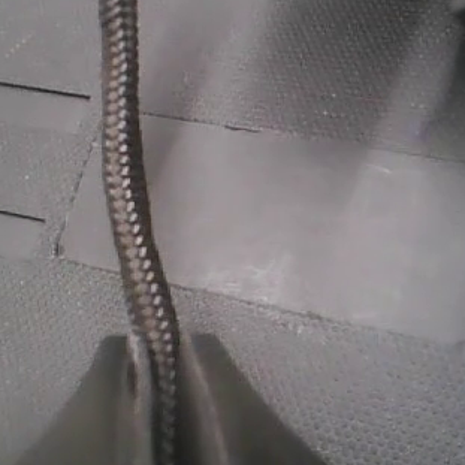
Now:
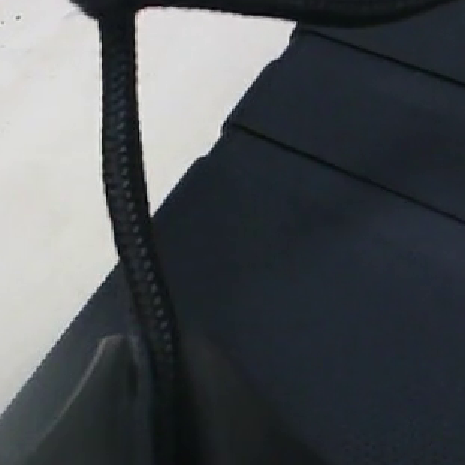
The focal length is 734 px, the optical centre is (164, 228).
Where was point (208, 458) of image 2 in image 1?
on the gripper
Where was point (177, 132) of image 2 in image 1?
out of view
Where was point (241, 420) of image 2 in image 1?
on the gripper
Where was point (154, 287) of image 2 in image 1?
moved
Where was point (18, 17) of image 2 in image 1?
out of view
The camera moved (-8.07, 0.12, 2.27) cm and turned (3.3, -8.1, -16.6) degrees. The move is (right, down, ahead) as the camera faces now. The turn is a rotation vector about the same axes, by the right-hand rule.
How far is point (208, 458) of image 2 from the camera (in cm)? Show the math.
Same point in image 1: it moves with the camera, so can't triangulate
Depth by eye ≈ 7.8 cm
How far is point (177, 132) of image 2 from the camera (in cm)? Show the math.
Same point in image 1: out of view, so can't triangulate
Depth by eye ≈ 27.8 cm
